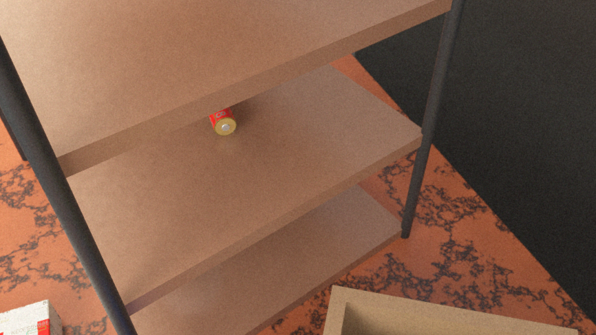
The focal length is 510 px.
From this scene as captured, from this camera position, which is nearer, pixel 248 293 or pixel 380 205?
pixel 248 293

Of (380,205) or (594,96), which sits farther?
(594,96)

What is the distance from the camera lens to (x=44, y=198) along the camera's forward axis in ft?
2.037

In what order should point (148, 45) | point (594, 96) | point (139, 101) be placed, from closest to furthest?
point (139, 101), point (148, 45), point (594, 96)

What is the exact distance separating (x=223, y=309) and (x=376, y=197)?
23.0cm

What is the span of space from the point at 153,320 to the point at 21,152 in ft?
1.043

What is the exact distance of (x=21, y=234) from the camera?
22.92 inches

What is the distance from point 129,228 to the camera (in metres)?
0.394

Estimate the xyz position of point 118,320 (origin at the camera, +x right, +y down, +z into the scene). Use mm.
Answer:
(-120, 102, 343)

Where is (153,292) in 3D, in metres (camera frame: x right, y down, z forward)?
(-0.101, 0.087, 0.358)

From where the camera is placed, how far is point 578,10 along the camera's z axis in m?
0.742

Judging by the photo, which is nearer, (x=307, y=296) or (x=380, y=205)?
(x=307, y=296)

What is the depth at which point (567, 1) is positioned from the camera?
0.755m

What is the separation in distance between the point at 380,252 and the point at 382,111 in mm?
162

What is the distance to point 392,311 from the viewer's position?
43.0 cm

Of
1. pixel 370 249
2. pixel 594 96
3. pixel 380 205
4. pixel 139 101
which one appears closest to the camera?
pixel 139 101

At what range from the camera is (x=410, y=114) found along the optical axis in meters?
1.271

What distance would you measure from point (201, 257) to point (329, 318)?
4.82 inches

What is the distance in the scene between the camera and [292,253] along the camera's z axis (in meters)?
0.544

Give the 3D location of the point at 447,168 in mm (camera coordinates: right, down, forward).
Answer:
(190, 1, 655)

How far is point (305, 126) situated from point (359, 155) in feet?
0.201

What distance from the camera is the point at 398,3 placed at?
14.24 inches
